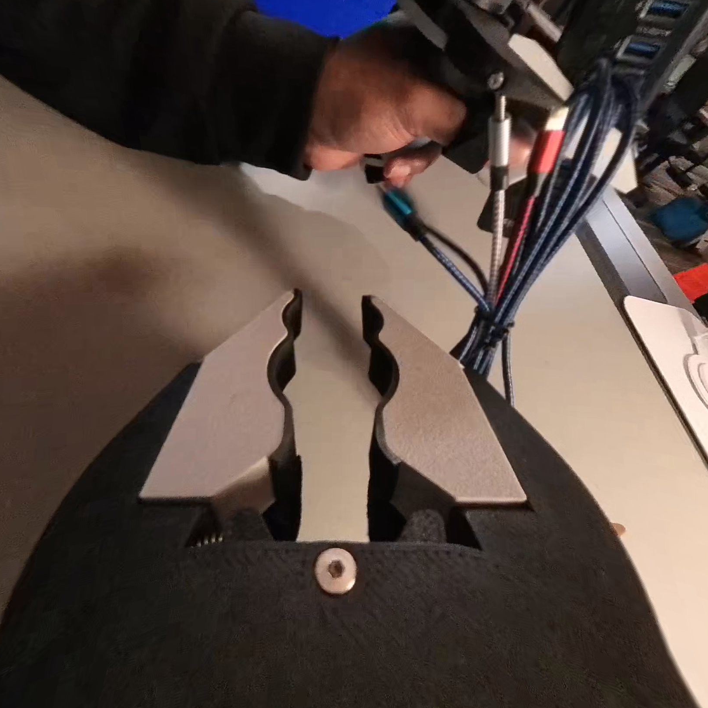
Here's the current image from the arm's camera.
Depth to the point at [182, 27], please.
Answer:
172 mm
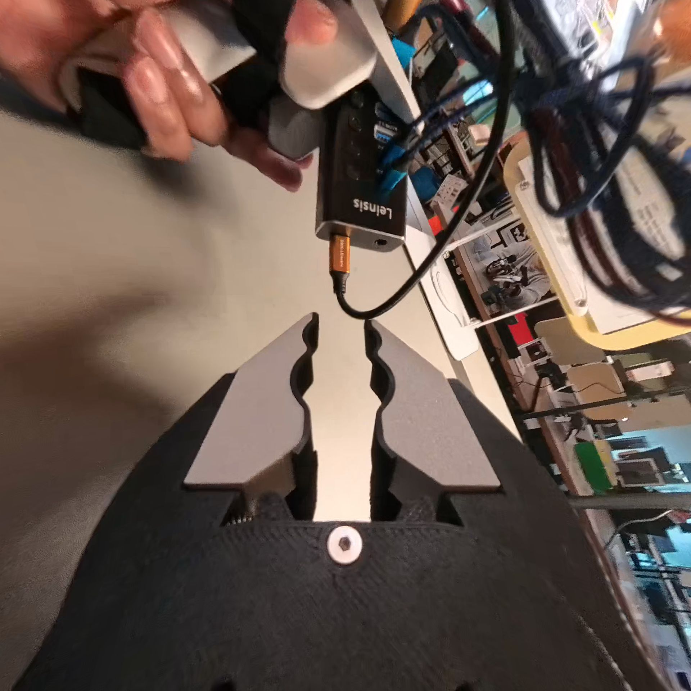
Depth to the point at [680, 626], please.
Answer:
3270 mm
